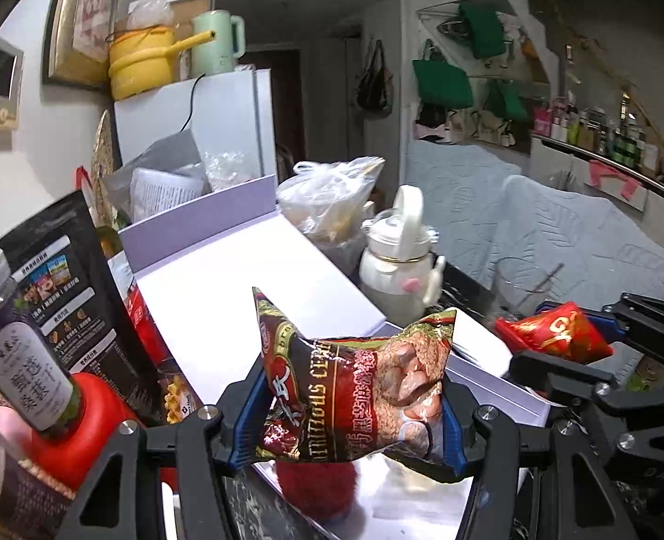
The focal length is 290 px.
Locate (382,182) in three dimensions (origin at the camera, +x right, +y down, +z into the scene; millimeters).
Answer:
(417, -727, 2273)

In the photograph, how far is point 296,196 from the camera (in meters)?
0.40

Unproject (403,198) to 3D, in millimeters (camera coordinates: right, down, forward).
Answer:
(83, -84, 321)

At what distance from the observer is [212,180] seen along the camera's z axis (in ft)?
1.83

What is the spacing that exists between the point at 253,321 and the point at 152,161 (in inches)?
13.03

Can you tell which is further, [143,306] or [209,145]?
[209,145]

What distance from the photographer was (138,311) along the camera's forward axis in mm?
304

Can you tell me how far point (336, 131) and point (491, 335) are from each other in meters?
3.16

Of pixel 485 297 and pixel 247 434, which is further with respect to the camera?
pixel 485 297

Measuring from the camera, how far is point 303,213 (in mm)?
398

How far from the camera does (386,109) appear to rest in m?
1.90

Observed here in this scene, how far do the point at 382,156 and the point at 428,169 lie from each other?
1412 millimetres

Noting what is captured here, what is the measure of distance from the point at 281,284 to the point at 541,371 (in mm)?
277

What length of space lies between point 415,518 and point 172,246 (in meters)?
0.39

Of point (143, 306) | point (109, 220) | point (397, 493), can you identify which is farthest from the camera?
point (109, 220)

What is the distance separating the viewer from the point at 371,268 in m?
0.35

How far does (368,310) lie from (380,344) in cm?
24.9

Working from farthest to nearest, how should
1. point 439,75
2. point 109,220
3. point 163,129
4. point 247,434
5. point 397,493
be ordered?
point 439,75, point 163,129, point 109,220, point 397,493, point 247,434

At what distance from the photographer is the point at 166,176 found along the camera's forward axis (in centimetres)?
37.5

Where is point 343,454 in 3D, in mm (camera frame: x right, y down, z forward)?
(3, 54, 71)

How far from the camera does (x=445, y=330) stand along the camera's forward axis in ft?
0.33

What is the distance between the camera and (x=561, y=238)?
416 millimetres

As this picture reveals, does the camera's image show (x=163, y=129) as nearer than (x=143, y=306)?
No
